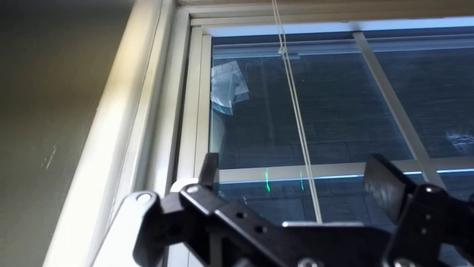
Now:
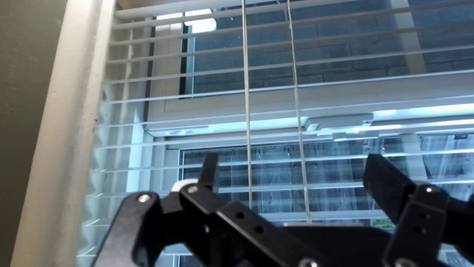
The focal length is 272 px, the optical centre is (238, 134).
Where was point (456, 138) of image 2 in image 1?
out of view
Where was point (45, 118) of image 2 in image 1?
out of view
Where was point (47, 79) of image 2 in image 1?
out of view
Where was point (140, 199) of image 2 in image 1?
on the gripper
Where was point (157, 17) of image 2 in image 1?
out of view
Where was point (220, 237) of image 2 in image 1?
on the gripper
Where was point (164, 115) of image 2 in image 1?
out of view
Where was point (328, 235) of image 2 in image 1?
on the gripper
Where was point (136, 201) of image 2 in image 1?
on the gripper
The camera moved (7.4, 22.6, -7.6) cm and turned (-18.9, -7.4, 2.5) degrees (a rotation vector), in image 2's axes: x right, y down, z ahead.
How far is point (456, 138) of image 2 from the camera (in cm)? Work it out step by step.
Match in image 1: out of view, so can't triangulate
Estimated depth ~ 29.6 cm
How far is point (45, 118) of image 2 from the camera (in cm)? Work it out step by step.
Match in image 1: out of view, so can't triangulate
Estimated depth ~ 24.6 cm
